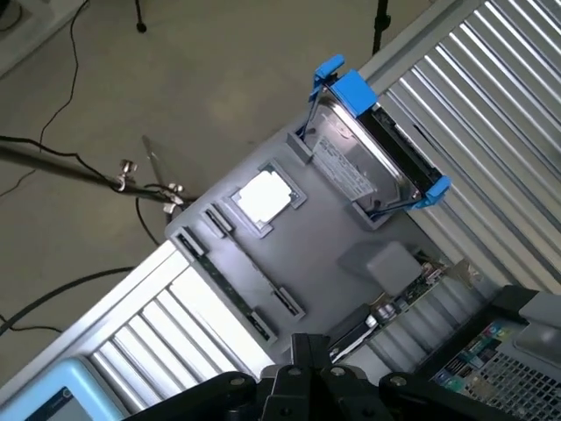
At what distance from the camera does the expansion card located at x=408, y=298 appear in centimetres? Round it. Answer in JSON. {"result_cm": 29}
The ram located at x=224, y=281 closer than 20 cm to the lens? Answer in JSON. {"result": false}
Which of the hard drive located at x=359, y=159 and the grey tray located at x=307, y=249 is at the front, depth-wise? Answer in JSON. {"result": "hard drive"}
